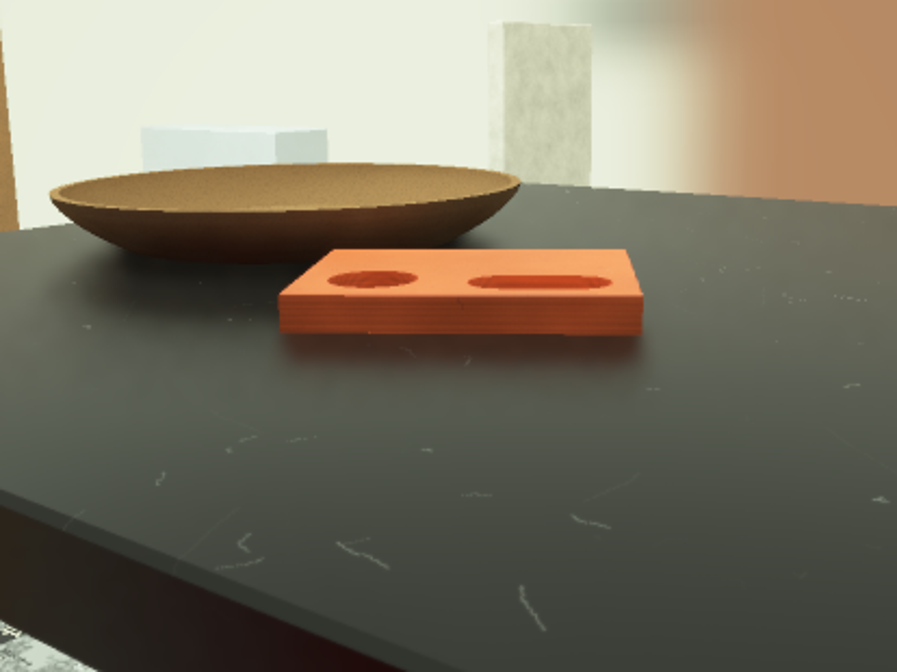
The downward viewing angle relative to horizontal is 14°.
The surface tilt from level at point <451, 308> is 90°.
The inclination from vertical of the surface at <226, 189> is 49°.
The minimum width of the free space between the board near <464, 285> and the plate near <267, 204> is 1.8 cm.
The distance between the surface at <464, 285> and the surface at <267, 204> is 30.1 cm.
